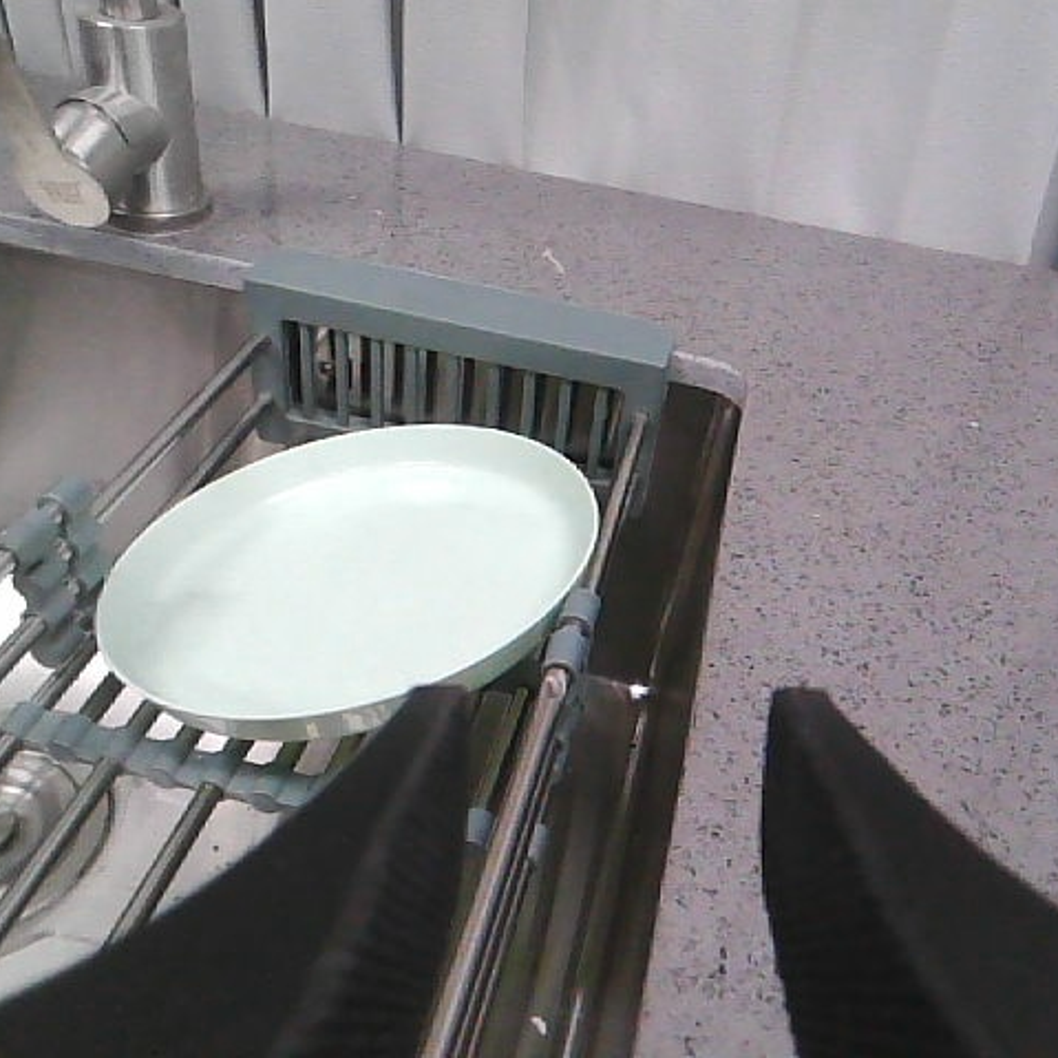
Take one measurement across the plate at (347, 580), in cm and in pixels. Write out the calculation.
Actual size ≈ 17.8 cm
Endpoints: (113, 670), (590, 489)
Size in the image = √((590 − 113)² + (670 − 489)²) = 510 px
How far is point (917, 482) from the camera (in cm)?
43.0
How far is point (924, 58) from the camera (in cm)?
56.9
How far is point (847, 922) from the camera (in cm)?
8.8
